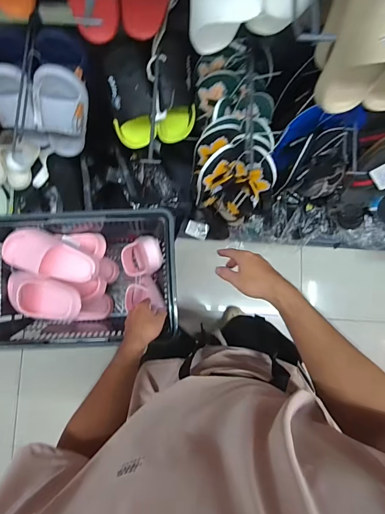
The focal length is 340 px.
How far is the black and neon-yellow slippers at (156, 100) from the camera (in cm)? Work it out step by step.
Edges: (127, 40), (143, 148)
True size: about 28.8 cm
Apparent size = sqrt((143 - 127)^2 + (148 - 40)^2) = 109 px
Distance from the camera = focal length * true size / apparent size = 340 * 28.8 / 109 = 89.8 cm
